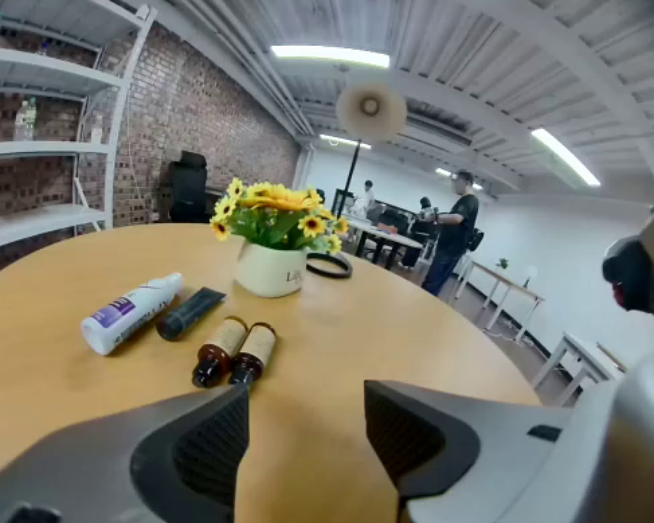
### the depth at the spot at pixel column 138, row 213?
1616 millimeters

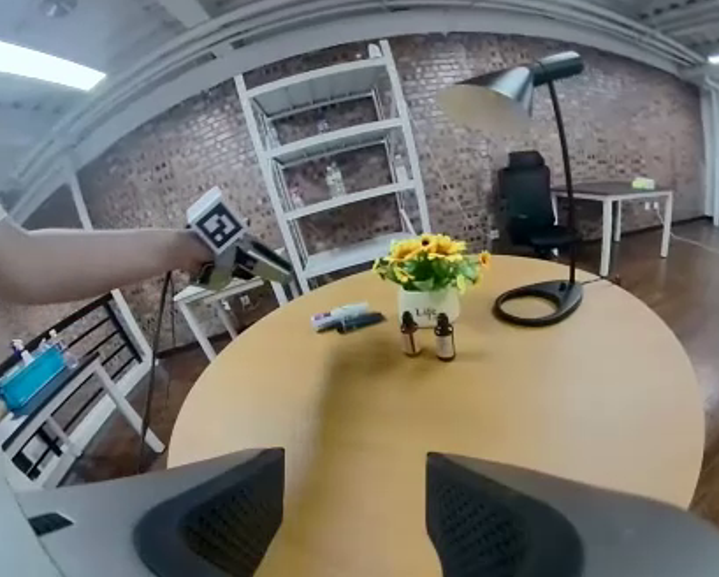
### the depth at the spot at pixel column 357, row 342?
541 millimeters

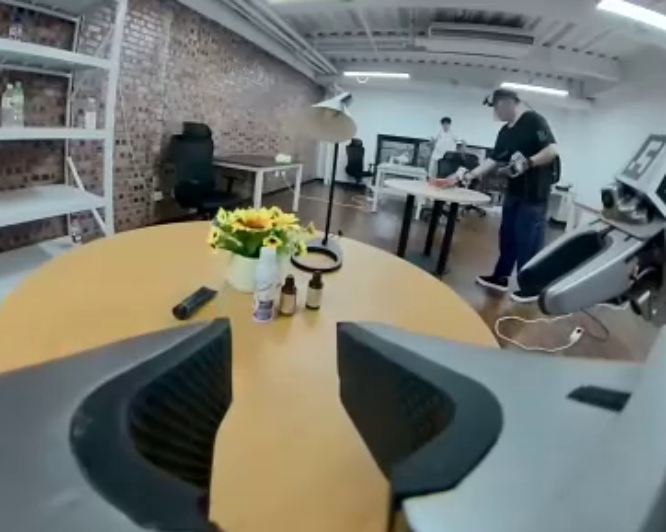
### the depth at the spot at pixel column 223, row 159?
2908 millimeters

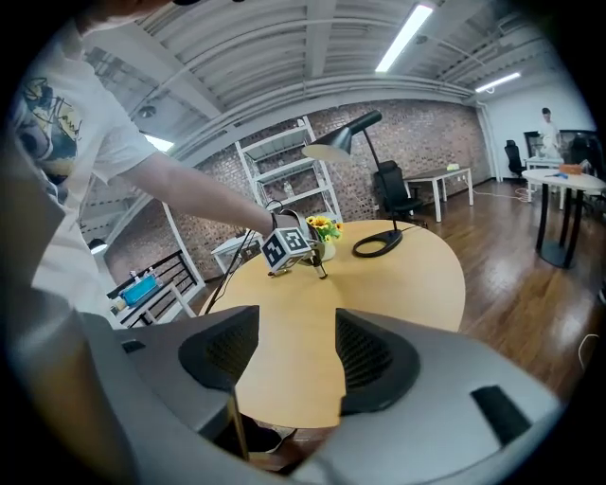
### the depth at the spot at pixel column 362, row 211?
2526 millimeters

